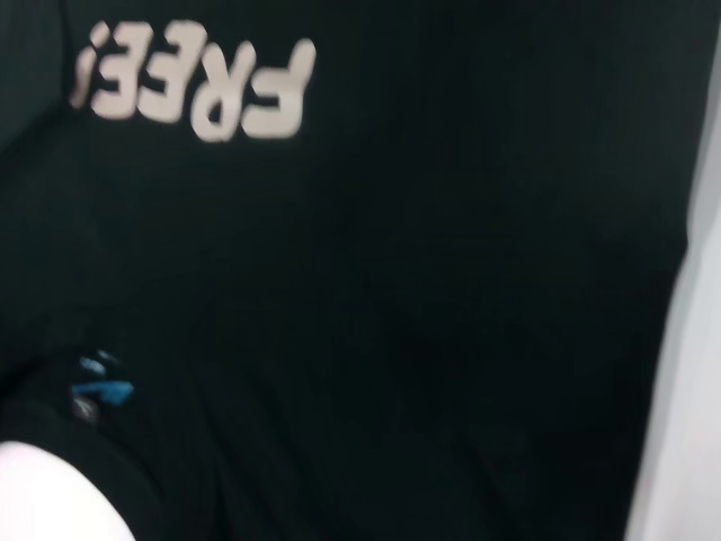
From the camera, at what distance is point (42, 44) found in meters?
0.43

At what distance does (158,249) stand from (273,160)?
3.12 inches

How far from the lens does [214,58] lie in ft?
1.16

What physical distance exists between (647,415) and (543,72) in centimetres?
13.0

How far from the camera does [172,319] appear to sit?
33.4 centimetres

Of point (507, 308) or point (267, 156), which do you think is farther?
point (267, 156)

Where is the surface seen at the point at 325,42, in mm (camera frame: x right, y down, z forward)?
(-20, -107, 318)

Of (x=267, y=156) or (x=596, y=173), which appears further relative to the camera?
(x=267, y=156)

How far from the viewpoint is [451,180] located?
0.890 feet

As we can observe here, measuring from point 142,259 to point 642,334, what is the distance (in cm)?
24.3

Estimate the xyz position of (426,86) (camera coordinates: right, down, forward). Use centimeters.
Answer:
(2.5, -7.8, 28.5)

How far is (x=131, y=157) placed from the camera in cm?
37.2

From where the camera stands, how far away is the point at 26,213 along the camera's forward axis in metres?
0.41

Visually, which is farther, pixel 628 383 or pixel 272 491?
pixel 272 491

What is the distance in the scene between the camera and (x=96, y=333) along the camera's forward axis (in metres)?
0.36

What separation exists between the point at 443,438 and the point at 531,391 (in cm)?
3.8

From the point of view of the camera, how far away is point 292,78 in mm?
324

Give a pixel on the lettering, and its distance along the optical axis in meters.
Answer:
(206, 116), 0.348 meters
